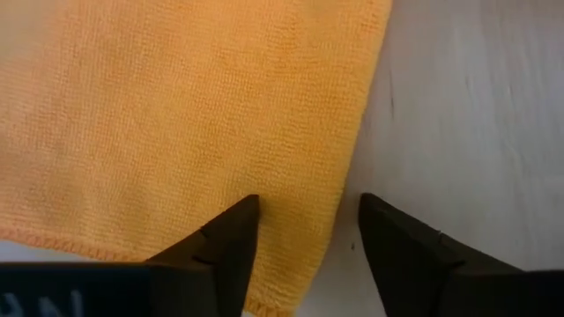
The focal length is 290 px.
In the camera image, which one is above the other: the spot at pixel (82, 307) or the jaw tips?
The jaw tips.
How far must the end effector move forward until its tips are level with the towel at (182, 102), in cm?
1.0 cm.
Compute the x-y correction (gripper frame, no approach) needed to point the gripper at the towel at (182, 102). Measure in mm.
48 mm left, 40 mm up.
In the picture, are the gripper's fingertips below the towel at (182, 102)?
Yes.
